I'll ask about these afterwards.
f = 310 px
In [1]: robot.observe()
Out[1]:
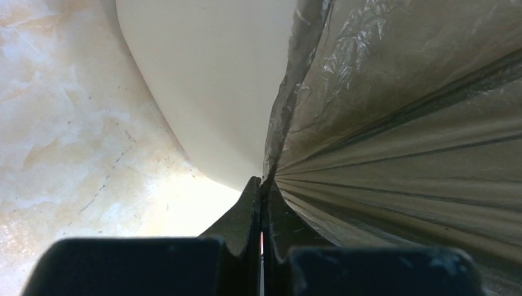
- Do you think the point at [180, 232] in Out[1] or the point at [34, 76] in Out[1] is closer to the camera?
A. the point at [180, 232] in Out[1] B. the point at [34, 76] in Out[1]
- B
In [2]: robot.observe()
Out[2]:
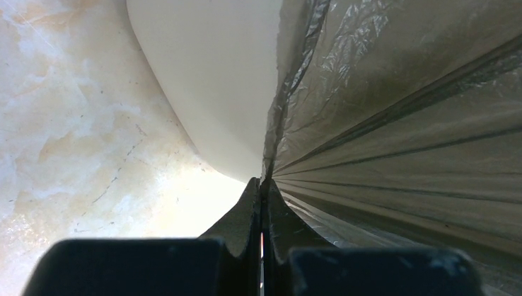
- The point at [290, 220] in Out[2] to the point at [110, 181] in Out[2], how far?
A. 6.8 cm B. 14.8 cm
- B
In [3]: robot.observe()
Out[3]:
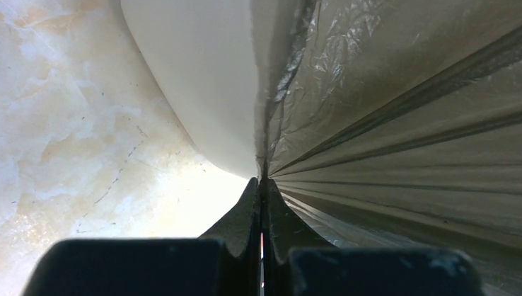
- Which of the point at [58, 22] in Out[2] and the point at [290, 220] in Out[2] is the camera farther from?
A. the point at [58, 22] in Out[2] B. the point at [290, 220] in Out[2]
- A
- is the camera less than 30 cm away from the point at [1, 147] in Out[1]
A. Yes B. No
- A
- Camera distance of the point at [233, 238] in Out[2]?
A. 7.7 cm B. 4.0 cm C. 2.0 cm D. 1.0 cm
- A
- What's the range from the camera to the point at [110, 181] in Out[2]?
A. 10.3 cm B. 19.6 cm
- B
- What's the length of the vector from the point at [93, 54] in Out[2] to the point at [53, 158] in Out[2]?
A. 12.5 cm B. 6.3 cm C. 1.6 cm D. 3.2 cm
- B
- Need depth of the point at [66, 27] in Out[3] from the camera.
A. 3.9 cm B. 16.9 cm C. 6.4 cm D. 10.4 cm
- B
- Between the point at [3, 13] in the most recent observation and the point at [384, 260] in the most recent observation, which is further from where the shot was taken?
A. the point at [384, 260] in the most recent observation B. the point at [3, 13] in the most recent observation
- B
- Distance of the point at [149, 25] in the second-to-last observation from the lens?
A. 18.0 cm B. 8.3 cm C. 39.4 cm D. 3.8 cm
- A
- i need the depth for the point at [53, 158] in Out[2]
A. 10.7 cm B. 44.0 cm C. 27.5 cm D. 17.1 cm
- D
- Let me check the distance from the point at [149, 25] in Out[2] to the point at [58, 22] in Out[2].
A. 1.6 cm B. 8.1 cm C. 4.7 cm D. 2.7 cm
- C
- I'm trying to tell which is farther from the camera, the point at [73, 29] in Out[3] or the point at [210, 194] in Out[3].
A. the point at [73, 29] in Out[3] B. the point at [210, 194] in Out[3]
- B
